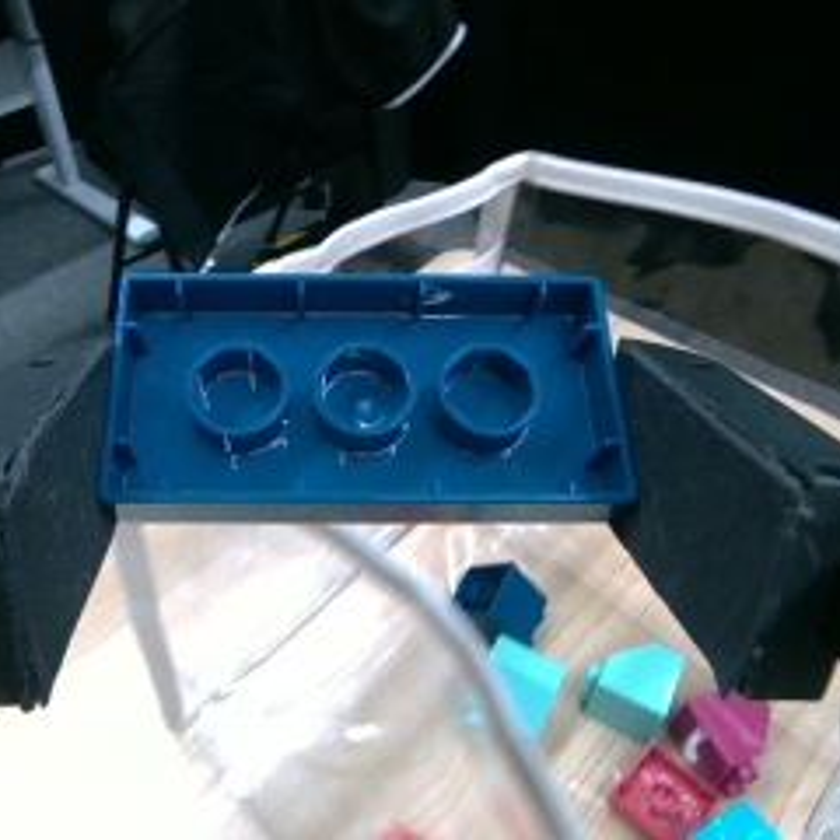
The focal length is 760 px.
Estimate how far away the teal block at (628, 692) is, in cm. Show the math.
Real size ≈ 3.8 cm
Edges: (613, 723), (652, 645)
Apparent size = √((652 - 613)² + (723 - 645)²) = 87 px
Depth = focal length · real size / apparent size = 760 · 3.8 / 87 = 33.2 cm
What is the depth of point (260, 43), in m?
0.975
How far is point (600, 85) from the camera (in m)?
1.190
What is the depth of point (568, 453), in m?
0.101
